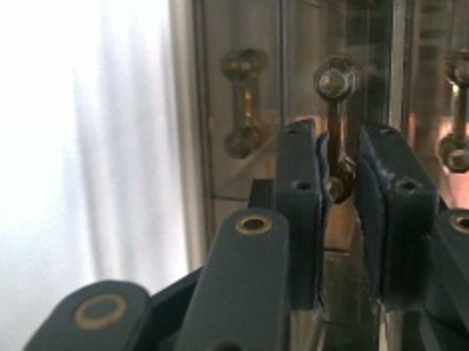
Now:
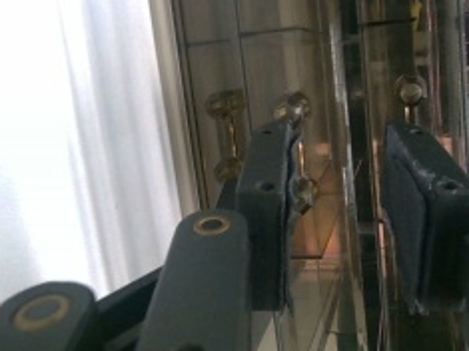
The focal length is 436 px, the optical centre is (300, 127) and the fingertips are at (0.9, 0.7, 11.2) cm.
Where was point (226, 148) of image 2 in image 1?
[240, 116]
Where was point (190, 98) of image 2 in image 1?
[202, 55]
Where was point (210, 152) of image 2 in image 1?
[220, 119]
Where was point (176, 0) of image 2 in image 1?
out of view
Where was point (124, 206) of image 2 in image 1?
[123, 184]
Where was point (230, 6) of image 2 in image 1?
out of view
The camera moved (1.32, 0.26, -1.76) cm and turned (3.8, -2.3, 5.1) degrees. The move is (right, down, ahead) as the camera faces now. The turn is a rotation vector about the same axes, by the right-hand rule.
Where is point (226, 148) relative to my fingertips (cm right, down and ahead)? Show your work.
Match in image 1: (240, 116)
Lens distortion: small
Without the rotation = (240, 116) rotated by (-3.8, 2.3, -5.1) degrees = (258, 149)
Disparity in x = 258 - 226 = 32 px
Pixels from centre = 258 - 300 = -42 px
Depth = (focal length * move right - pixels from centre * move ahead) / disparity = (436 * 1.32 - (-42) * (-1.76)) / 32 = (575.52 - 73.92) / 32 = 501.6 / 32 = 15.7 cm
Right of the camera = (x - centre x) * depth / focal length = (226 - 300) * 15.7 / 436 = -2.7 cm
Down from the camera = (y - centre y) * depth / focal length = (148 - 127) * 15.7 / 436 = 0.8 cm
From the fingertips = (right, down, depth) - fingertips = (-2.7, 0.8, 15.7) - (0.9, 0.7, 11.2) = (-3.6, 0.1, 4.5) cm
If I closed now, would that point be between the fingertips? no
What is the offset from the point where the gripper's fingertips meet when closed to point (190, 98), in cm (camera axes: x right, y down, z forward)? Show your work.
Match in image 1: (202, 55)
Lens distortion: small
Without the rotation = (202, 55) rotated by (-3.8, 2.3, -5.1) degrees = (216, 93)
Disparity in x = 216 - 190 = 26 px
Pixels from centre = 216 - 300 = -84 px
Depth = (focal length * move right - pixels from centre * move ahead) / disparity = (436 * 1.32 - (-84) * (-1.76)) / 26 = (575.52 - 147.84) / 26 = 427.68 / 26 = 16.4 cm
Right of the camera = (x - centre x) * depth / focal length = (190 - 300) * 16.4 / 436 = -4.1 cm
Down from the camera = (y - centre y) * depth / focal length = (98 - 127) * 16.4 / 436 = -1.1 cm
From the fingertips = (right, down, depth) - fingertips = (-4.1, -1.1, 16.4) - (0.9, 0.7, 11.2) = (-5.0, -1.8, 5.2) cm
If I closed now, would that point be between the fingertips? no
